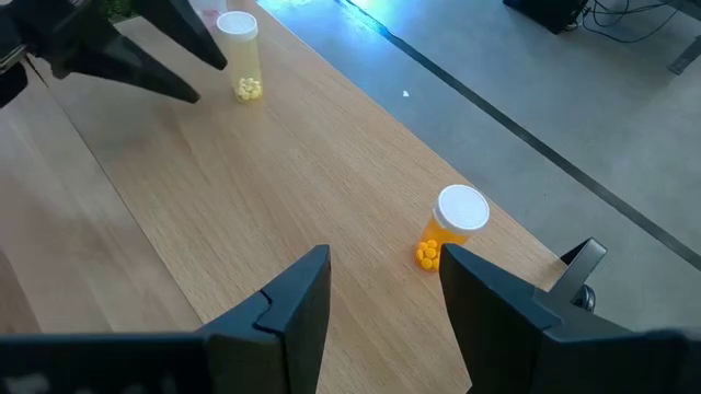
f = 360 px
A string stretched from the orange bottle located at column 449, row 229 to the spot at pixel column 238, row 71 would measure 19cm.
In this image, the depth of the orange bottle located at column 449, row 229 is roughly 17cm.
When the spot at pixel column 616, row 305 and the spot at pixel column 413, row 184 are compared by distance to the camera, the closer is the spot at pixel column 413, row 184.
